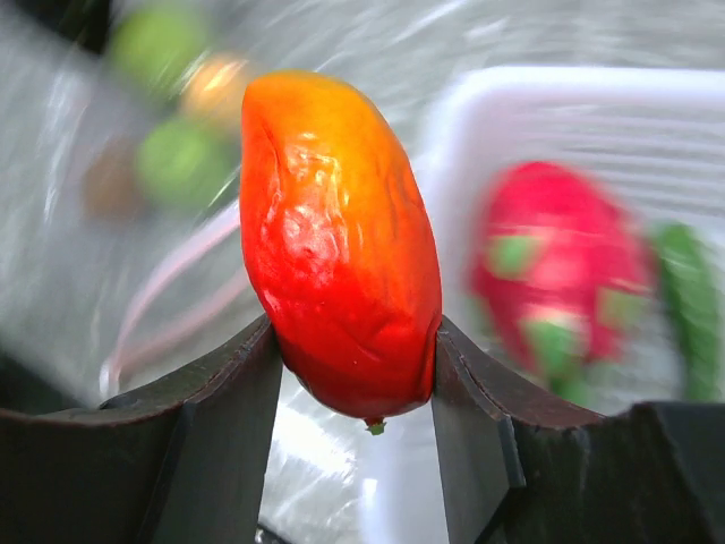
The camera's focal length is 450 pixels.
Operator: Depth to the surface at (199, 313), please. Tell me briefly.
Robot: Roughly 347 mm.
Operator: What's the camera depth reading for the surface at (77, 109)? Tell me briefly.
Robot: 429 mm or so.
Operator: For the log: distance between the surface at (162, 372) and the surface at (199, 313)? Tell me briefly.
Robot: Straight line: 52 mm.
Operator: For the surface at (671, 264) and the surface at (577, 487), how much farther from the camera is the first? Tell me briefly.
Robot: It's 232 mm deeper.
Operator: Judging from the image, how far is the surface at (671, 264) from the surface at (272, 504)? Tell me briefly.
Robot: 305 mm
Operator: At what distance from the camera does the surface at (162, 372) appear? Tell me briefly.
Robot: It's about 339 mm away.
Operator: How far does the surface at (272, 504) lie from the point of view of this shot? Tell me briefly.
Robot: About 299 mm.
